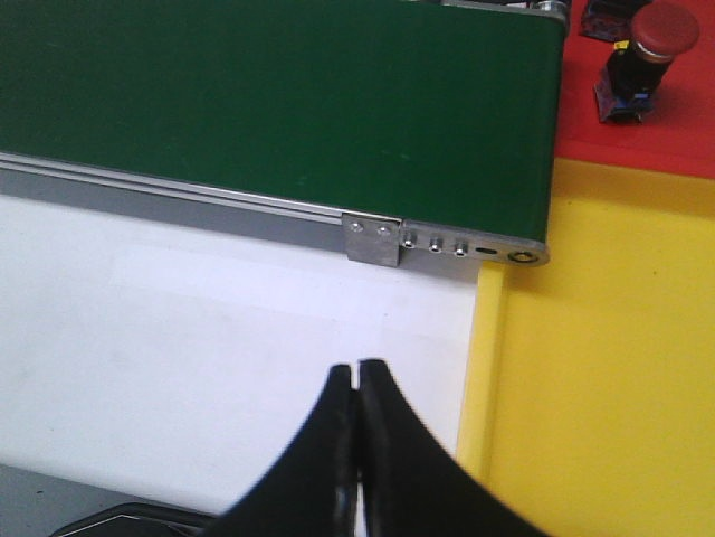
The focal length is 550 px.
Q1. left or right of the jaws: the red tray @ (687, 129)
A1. right

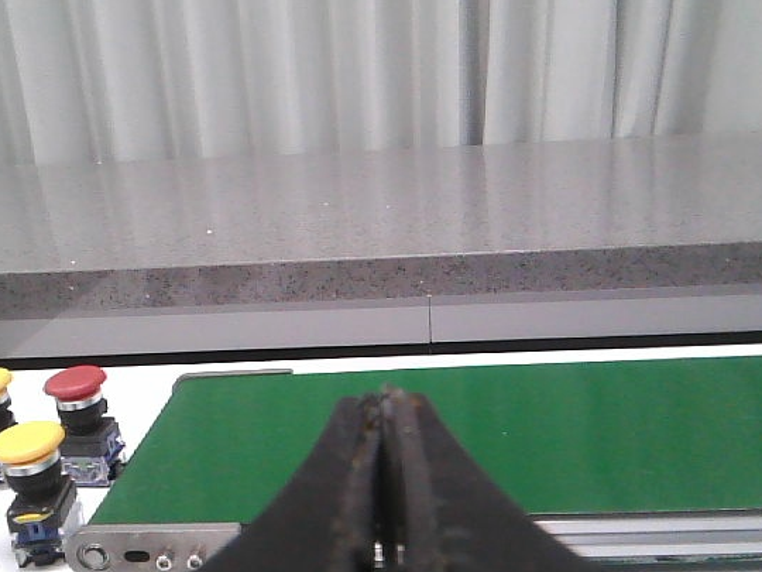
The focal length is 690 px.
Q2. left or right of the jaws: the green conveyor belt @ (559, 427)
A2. right

